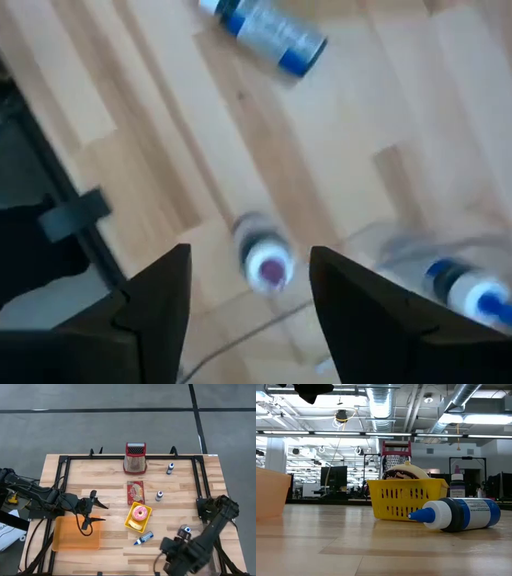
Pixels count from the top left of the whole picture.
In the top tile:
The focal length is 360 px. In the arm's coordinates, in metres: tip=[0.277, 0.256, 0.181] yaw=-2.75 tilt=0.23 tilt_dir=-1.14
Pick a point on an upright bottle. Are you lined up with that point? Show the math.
Upright bottle: at (264, 264)
Going straight down, the gripper lands at: (233, 191)
Error right in the image ≈ 0.015 m
Error up in the image ≈ -0.033 m
Image right, in the arm's axes = (cos(yaw), sin(yaw)) = (cos(-2.75), sin(-2.75)) = (-0.924, -0.382)
Image up, in the arm's axes = (-sin(yaw), cos(yaw)) = (0.382, -0.924)
Move = error right × image right + error up × image up = 0.015 × (-0.924, -0.382) + (-0.033) × (0.382, -0.924) = (-0.026, 0.025) m
Goal = tip + move = (0.277, 0.256) + (-0.026, 0.025) = (0.251, 0.281) m
Distance to move = √((-0.026)² + 0.025²) = 0.036 m
Lined up (within 0.02 m)? 0.036 ≥ 0.02, so no
